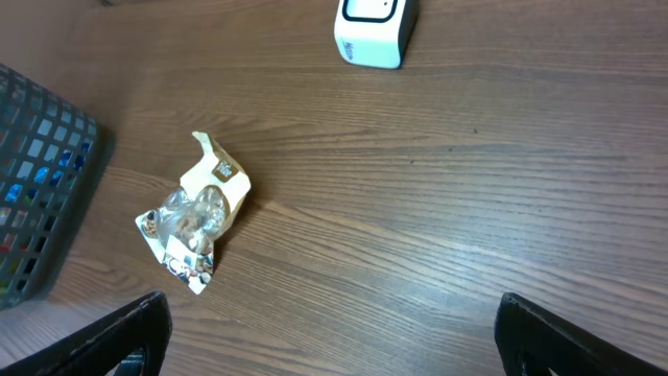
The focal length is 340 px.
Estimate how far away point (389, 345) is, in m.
0.364
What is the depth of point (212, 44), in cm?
61.9
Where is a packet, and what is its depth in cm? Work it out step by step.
Pixel: (182, 226)
Edge pixels: (163, 264), (232, 158)
Apparent size = √((232 - 163)² + (264 - 158)²) = 126 px
Physical size ≈ 17.7 cm
Depth = focal length · physical size / apparent size = 340 · 17.7 / 126 = 47.8 cm
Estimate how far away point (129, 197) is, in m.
0.582
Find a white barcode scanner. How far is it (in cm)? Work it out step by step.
Pixel: (374, 24)
Edge pixels: (335, 34), (410, 34)
Apparent size = 410 - 335 = 75 px
Physical size ≈ 9.8 cm
Depth = focal length · physical size / apparent size = 340 · 9.8 / 75 = 44.4 cm
